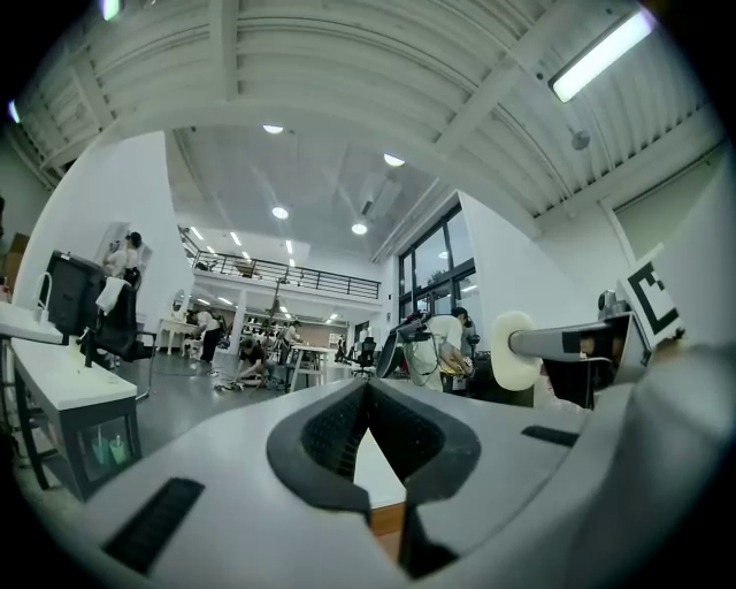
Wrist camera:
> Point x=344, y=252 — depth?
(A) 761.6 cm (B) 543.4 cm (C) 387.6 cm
A
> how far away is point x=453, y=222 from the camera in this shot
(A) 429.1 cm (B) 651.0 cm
A
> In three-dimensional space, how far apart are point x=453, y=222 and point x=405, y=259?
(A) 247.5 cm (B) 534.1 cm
A
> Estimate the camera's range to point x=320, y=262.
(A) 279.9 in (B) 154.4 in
A
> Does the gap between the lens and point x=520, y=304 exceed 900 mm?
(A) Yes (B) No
A
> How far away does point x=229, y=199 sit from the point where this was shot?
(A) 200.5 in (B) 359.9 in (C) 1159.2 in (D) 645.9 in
A
